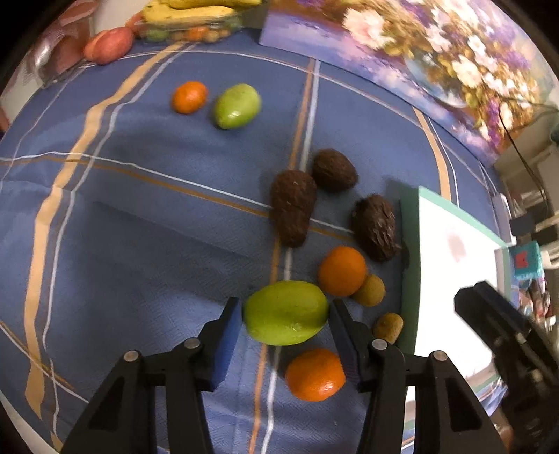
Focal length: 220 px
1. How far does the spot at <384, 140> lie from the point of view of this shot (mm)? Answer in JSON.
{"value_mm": 213}
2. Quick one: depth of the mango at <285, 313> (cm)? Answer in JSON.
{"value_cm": 11.0}
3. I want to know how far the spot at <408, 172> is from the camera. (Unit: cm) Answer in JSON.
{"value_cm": 20.9}
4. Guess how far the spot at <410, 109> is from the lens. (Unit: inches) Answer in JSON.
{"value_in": 10.6}
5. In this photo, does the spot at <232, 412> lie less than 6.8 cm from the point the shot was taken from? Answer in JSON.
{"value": false}
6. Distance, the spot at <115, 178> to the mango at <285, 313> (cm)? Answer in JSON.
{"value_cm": 16.9}
